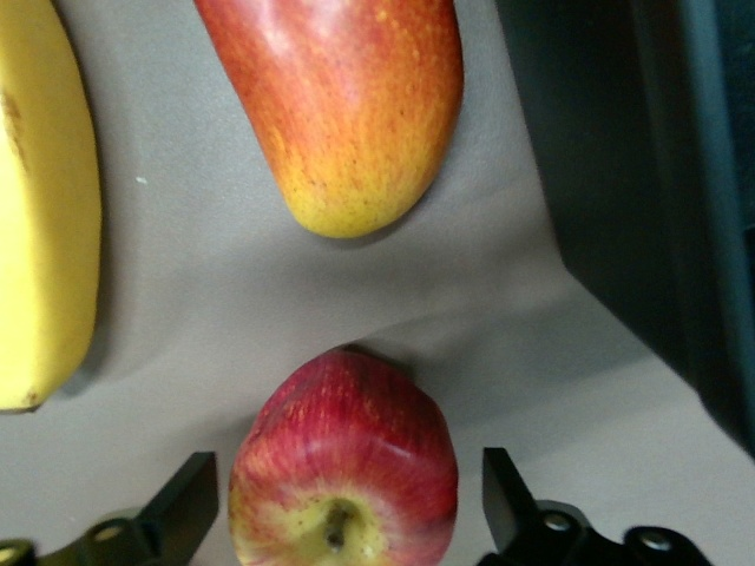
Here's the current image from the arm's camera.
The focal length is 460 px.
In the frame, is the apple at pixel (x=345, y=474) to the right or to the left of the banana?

right

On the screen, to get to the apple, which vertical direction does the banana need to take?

down

